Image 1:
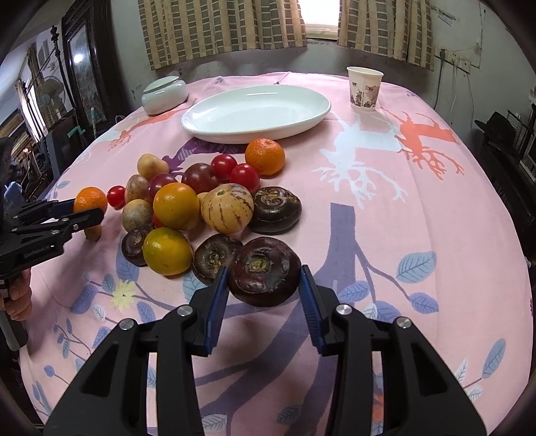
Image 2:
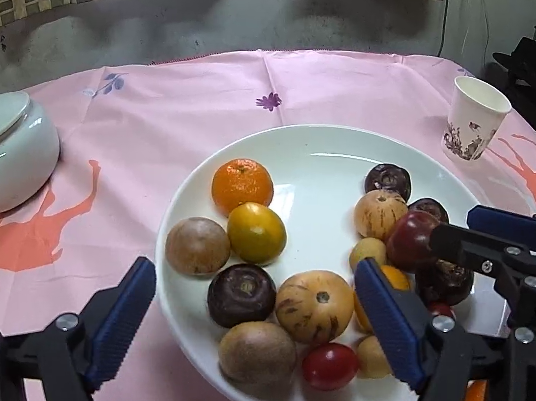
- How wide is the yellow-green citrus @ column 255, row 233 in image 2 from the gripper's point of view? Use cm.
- 3.6 cm
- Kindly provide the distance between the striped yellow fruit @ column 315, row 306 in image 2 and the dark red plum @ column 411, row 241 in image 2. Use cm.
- 7.1 cm
